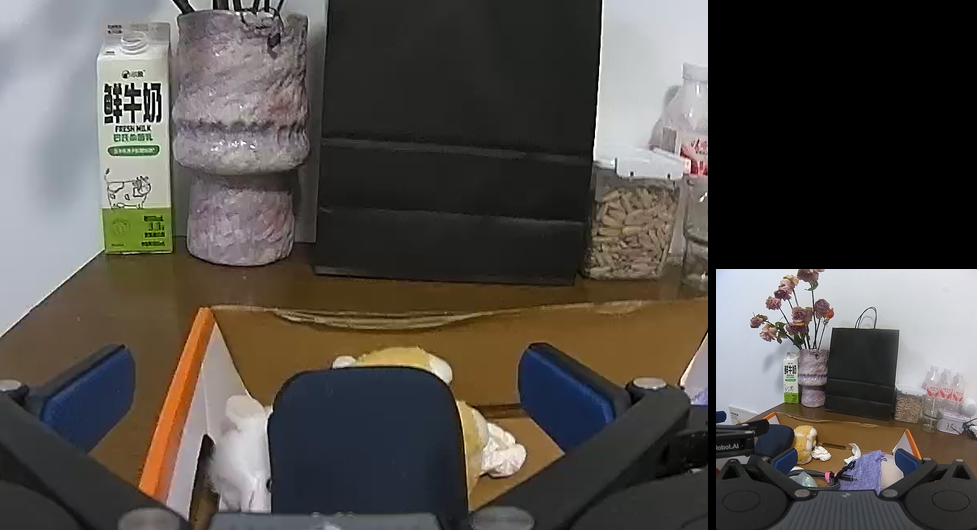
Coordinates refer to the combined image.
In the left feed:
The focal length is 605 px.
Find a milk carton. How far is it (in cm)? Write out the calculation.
Pixel: (136, 144)
Endpoints: (132, 24), (137, 253)
Size in the image = sqrt((137 - 132)^2 + (253 - 24)^2) = 229 px
Actual size: about 23.4 cm
Distance from the camera = focal length * actual size / size in the image = 605 * 23.4 / 229 = 61.8 cm
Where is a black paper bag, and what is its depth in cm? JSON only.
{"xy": [455, 112], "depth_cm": 53.2}
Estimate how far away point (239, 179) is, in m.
0.559
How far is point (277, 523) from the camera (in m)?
0.059
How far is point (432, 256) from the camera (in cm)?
55.6
